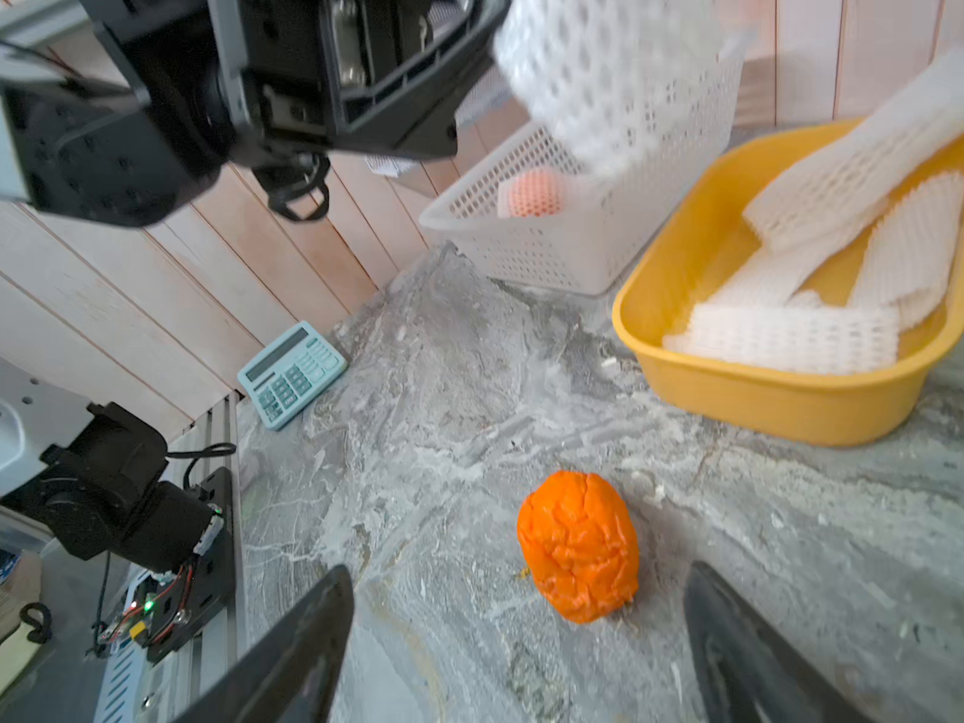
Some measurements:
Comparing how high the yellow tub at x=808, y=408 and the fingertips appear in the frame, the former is higher.
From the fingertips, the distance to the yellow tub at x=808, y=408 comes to 17 centimeters.
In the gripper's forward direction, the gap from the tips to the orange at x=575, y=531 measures 7 centimeters.
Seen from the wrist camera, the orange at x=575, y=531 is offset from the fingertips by 2 centimeters to the right.
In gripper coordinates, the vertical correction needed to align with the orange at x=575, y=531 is 6 centimeters down.
